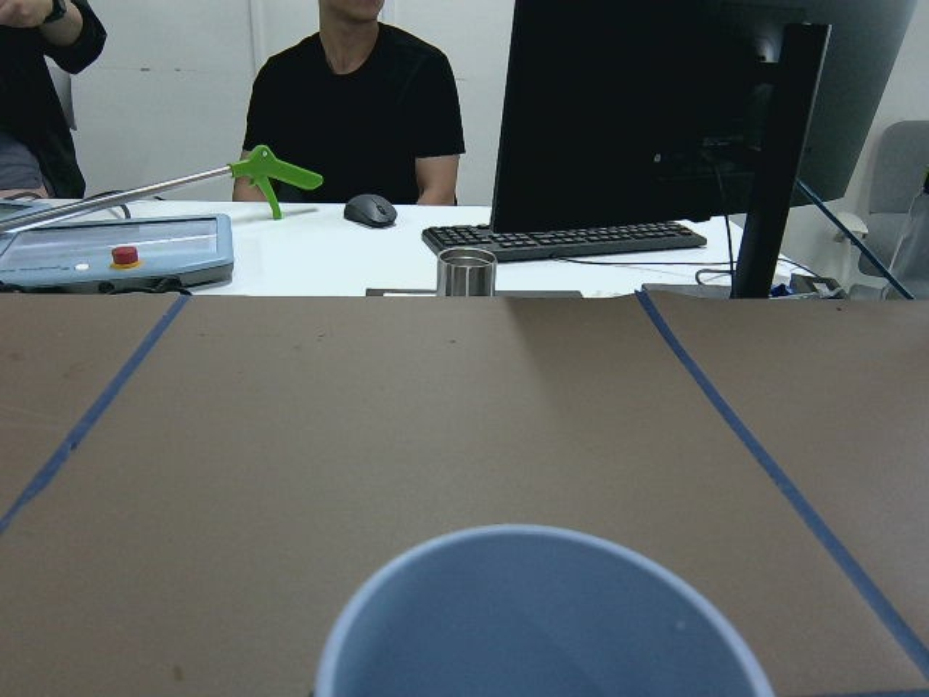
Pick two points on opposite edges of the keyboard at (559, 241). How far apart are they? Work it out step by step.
True size ≈ 45.1 cm
Opposite edges: (427, 244), (704, 239)
Apparent size = √((704 - 427)² + (244 - 239)²) = 277 px
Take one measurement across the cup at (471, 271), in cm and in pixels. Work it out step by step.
True size ≈ 5.4 cm
Opposite edges: (437, 271), (495, 271)
Apparent size = 495 - 437 = 58 px
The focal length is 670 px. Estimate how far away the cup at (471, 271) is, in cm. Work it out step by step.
Depth = focal length · true size / apparent size = 670 · 5.4 / 58 = 62.4 cm
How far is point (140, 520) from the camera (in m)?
0.326
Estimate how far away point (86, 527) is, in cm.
31.9
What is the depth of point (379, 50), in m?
1.421
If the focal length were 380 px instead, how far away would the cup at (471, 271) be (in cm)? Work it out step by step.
Depth = focal length · true size / apparent size = 380 · 5.4 / 58 = 35.4 cm
